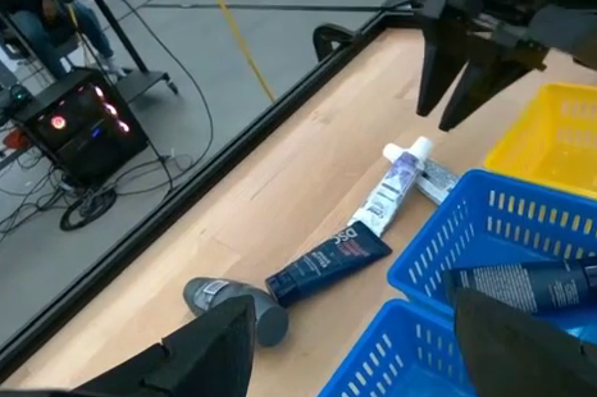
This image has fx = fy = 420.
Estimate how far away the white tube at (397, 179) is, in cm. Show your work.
Actual size ≈ 9.3 cm
Endpoints: (366, 226), (425, 139)
Apparent size = sqrt((425 - 366)^2 + (226 - 139)^2) = 105 px
Depth = focal length * actual size / apparent size = 420 * 9.3 / 105 = 37.2 cm
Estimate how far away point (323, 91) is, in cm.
55.5
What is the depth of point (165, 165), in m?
2.291
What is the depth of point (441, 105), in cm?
45.9
